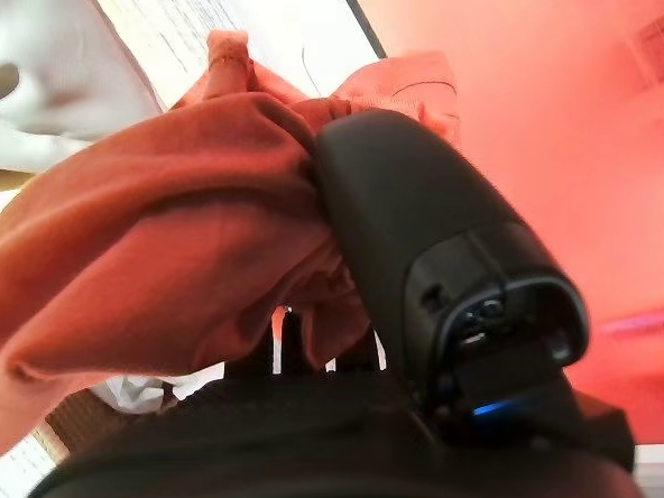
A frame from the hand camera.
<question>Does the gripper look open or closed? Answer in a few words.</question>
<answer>Unclear, its fingers are partly hidden</answer>
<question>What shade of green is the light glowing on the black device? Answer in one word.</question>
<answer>Blue</answer>
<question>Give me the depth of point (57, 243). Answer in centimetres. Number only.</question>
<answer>8.4</answer>
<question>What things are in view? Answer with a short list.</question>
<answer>Cloth, black gripper parts, white object, reddish surface</answer>
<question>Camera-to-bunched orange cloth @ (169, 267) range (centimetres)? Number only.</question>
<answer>8.7</answer>
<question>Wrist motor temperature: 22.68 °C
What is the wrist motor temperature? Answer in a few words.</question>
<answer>22.68 °C</answer>
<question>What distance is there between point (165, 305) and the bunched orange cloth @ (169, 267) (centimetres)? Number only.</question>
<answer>1.0</answer>
